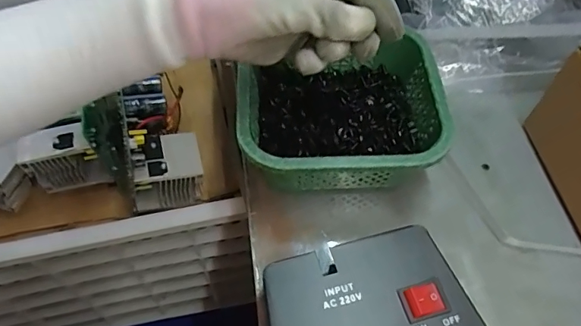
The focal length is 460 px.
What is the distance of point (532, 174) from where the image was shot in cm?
42.1

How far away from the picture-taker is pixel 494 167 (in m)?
0.42

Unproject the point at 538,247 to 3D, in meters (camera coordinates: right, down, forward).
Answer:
(0.207, 0.070, 0.381)

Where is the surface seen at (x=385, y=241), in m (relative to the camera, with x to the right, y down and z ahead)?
(0.073, 0.060, 0.350)

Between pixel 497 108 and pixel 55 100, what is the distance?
0.40 m

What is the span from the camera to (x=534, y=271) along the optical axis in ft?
1.22

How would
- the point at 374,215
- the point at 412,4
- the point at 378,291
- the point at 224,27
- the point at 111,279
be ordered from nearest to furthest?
the point at 224,27
the point at 378,291
the point at 374,215
the point at 412,4
the point at 111,279

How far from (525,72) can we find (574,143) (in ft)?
0.38

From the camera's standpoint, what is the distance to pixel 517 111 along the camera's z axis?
461 mm

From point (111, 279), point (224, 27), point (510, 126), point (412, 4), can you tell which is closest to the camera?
point (224, 27)

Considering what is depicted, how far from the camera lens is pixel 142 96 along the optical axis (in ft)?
1.55

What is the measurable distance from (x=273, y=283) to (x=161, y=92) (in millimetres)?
254

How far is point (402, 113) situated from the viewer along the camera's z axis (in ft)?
1.39

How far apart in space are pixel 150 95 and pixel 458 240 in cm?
33.1

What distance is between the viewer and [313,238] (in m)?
0.39

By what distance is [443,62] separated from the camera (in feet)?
1.58

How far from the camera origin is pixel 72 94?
1.006 feet

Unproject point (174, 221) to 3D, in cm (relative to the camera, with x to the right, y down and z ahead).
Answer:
(-12.2, 6.2, 48.2)

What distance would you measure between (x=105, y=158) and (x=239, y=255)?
22.3 cm

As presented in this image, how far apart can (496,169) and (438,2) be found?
0.17 m

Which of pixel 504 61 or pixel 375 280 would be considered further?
pixel 504 61

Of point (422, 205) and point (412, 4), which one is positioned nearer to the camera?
point (422, 205)

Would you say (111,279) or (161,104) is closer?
(161,104)
